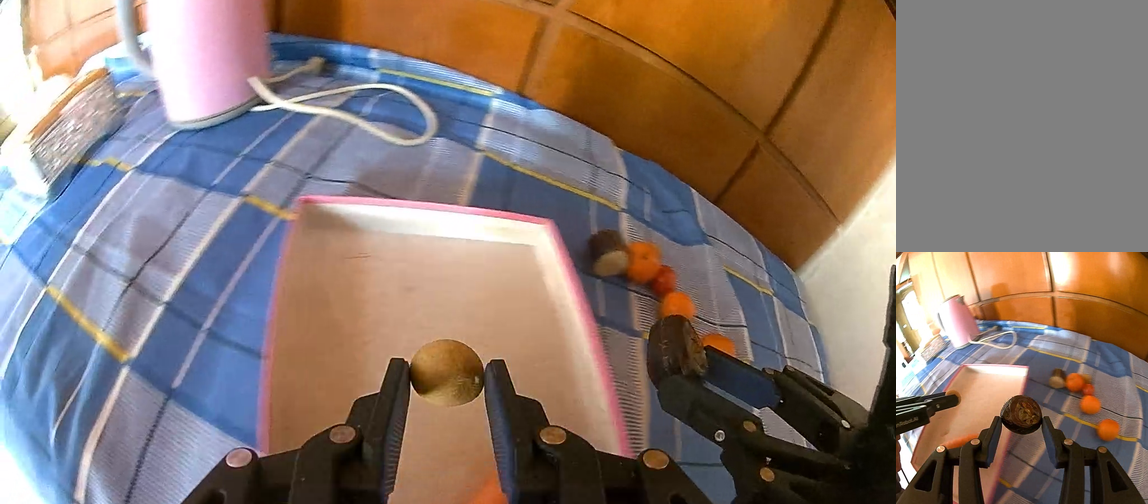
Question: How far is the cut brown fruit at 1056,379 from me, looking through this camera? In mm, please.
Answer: About 227 mm

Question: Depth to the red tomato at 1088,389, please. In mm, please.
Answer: About 202 mm

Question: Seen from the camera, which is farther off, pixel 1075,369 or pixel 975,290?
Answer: Pixel 975,290

